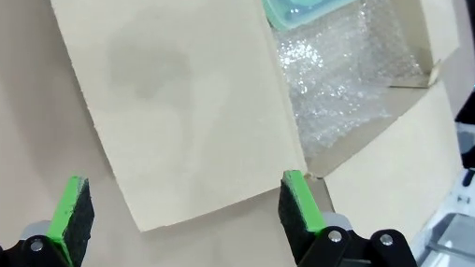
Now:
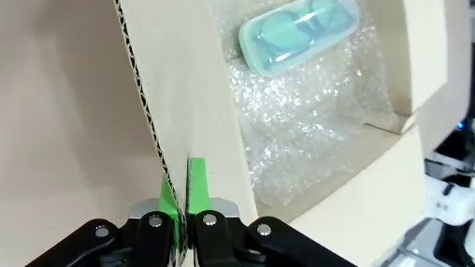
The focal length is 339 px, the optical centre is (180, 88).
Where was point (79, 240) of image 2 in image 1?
on the gripper
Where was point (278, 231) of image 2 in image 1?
on the gripper
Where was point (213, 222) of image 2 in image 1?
on the gripper
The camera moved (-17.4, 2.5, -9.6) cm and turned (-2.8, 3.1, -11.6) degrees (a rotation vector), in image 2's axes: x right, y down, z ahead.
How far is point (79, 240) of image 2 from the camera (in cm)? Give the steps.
Match in image 1: it moves with the camera, so can't triangulate
Depth ≈ 9.2 cm
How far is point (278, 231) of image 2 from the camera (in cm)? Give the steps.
Match in image 1: it moves with the camera, so can't triangulate
Depth ≈ 9.5 cm
